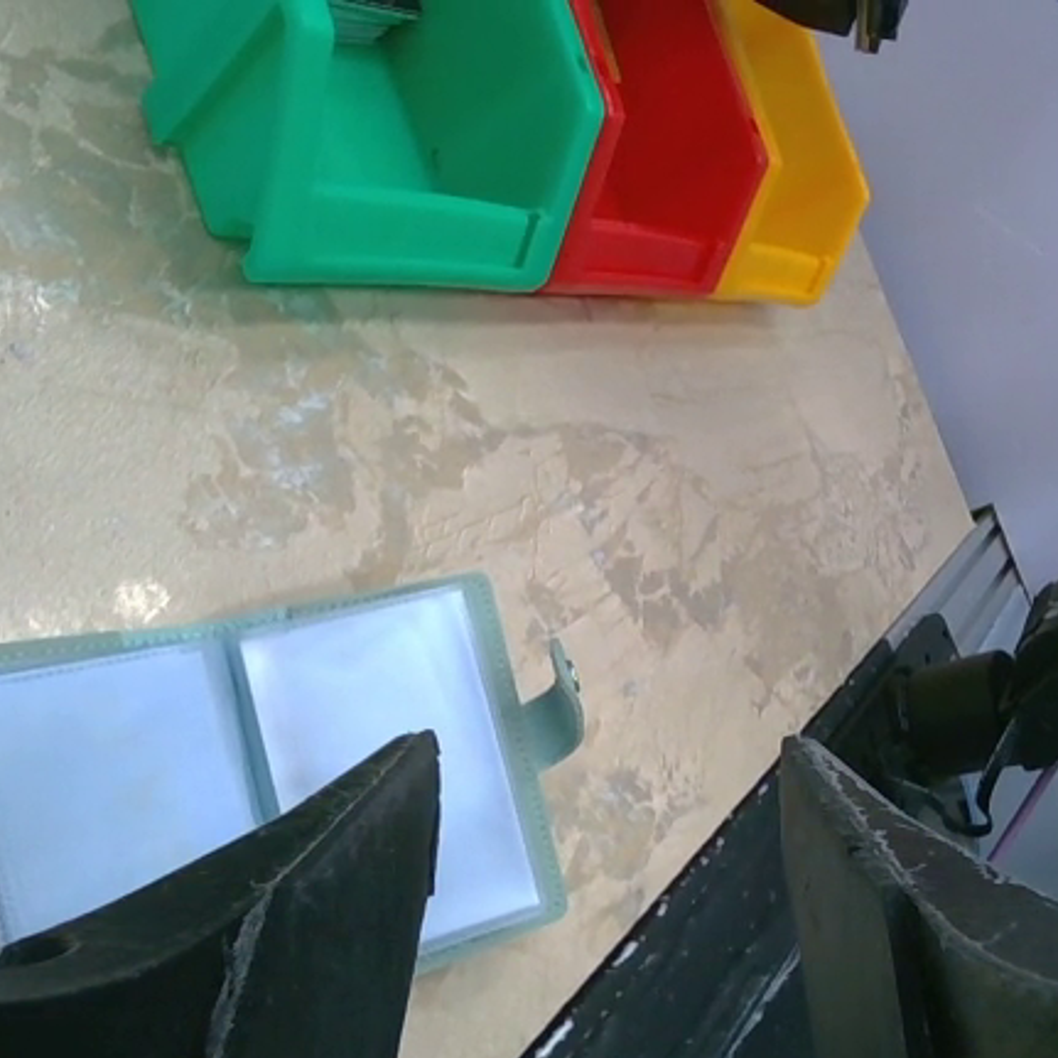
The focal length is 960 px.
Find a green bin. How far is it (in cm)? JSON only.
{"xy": [416, 158], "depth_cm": 35.7}
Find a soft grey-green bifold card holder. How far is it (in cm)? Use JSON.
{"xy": [40, 779], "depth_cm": 20.0}
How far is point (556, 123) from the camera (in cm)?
32.0
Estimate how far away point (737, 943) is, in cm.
38.4
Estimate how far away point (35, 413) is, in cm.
23.1
